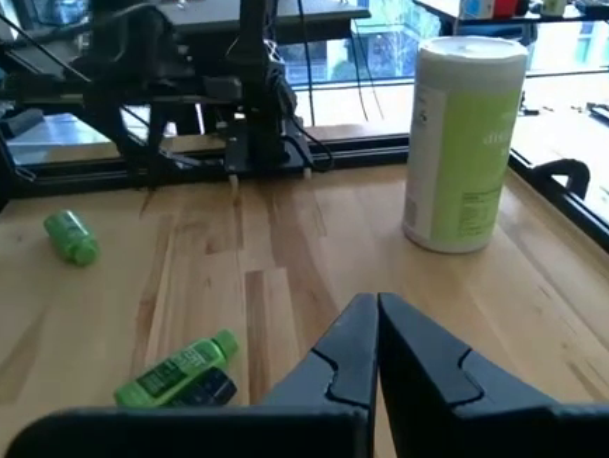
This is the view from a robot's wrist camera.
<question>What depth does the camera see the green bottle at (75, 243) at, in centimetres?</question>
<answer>48.8 cm</answer>
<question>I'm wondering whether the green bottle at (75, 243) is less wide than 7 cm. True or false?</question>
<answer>true</answer>
